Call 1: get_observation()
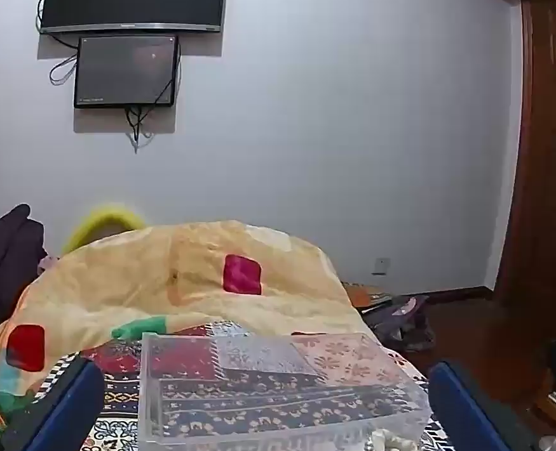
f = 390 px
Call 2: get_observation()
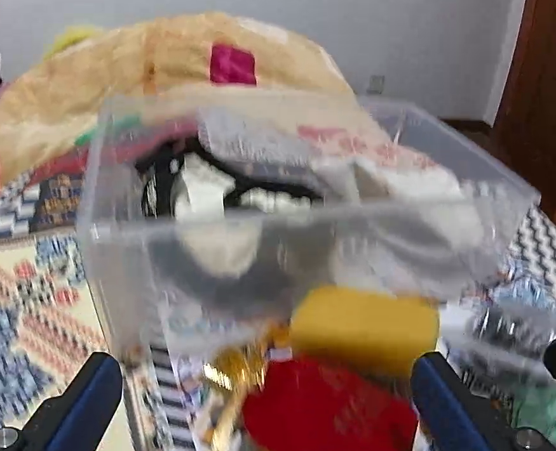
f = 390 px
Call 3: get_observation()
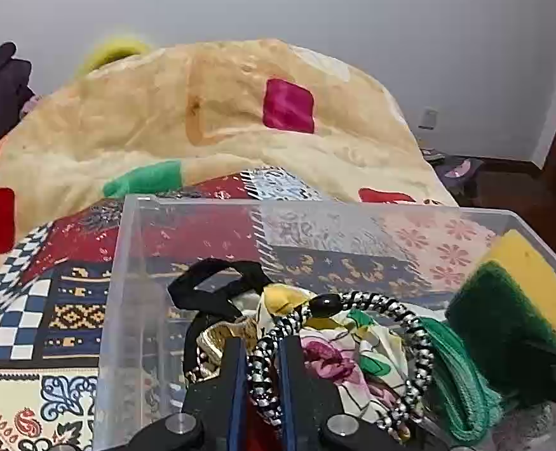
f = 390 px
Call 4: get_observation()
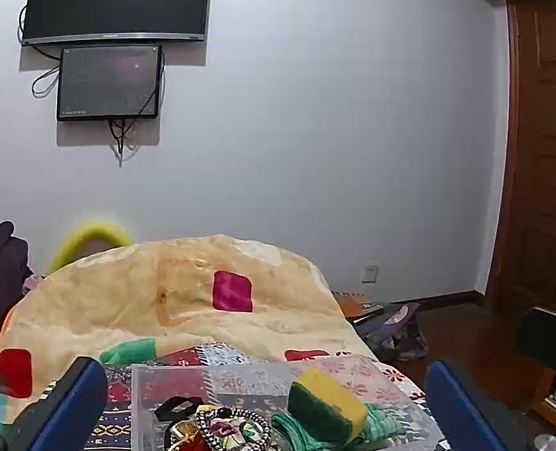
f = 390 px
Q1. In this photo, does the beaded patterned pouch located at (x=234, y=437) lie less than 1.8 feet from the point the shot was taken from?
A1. yes

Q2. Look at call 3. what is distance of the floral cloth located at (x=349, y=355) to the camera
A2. 0.4 feet

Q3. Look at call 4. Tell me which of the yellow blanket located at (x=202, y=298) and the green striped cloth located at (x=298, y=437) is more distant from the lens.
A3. the yellow blanket

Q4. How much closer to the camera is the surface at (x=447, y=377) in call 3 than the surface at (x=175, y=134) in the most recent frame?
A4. 4.5 feet

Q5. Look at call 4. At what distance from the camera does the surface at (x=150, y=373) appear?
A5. 1.1 feet

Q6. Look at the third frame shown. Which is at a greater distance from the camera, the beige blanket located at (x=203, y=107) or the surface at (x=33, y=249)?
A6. the beige blanket located at (x=203, y=107)

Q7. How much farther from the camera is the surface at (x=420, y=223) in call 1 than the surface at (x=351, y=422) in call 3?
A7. 6.3 feet

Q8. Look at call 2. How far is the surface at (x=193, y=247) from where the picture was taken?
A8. 0.5 feet

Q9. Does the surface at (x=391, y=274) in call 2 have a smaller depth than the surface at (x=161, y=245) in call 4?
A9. yes

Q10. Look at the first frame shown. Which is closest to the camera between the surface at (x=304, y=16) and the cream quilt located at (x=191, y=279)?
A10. the cream quilt located at (x=191, y=279)

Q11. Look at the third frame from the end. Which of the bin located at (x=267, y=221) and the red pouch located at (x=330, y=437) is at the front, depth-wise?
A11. the red pouch

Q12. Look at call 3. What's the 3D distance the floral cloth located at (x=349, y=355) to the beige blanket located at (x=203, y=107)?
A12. 1.6 feet

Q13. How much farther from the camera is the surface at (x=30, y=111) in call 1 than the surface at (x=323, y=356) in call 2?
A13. 3.8 feet

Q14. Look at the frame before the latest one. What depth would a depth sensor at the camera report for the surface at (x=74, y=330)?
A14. 0.7 feet

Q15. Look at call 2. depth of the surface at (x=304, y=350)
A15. 0.5 feet

